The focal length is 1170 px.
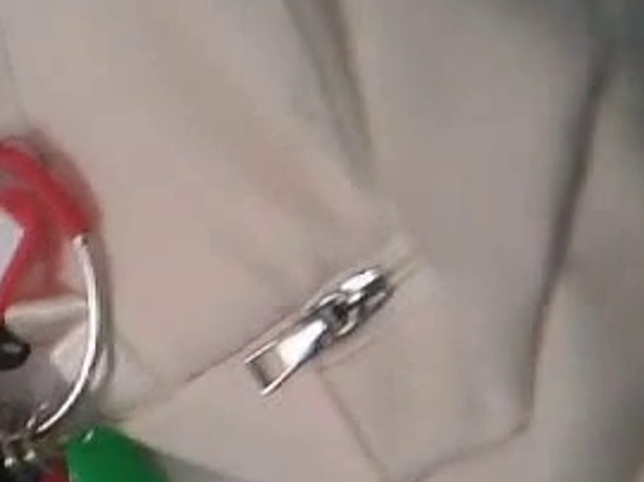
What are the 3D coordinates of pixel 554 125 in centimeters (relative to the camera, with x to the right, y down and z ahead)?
(3.3, -1.7, 17.7)

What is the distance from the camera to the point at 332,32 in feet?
0.596

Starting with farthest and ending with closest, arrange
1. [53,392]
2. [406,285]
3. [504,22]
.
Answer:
1. [53,392]
2. [406,285]
3. [504,22]

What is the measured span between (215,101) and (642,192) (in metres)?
0.131

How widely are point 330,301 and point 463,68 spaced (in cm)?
10.9

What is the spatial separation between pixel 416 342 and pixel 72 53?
0.129 meters

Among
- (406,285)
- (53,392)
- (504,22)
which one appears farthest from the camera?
(53,392)

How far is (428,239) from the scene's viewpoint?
0.665 ft

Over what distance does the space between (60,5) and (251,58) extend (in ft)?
0.488

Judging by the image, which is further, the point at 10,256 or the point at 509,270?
the point at 10,256

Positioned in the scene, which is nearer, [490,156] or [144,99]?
[490,156]

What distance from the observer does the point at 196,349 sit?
30.0 centimetres

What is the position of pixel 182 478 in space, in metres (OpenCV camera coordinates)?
(-0.041, 0.070, 0.342)

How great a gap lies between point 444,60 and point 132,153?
0.146 metres

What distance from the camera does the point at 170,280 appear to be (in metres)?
0.301

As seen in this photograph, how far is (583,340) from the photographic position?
7.99 inches

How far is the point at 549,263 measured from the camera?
0.193m

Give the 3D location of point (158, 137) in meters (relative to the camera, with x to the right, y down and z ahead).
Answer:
(-0.042, -0.027, 0.301)

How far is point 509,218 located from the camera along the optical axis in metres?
0.190

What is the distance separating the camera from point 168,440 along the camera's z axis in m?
0.322

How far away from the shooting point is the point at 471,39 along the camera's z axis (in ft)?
0.576

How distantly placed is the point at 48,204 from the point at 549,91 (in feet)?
0.577
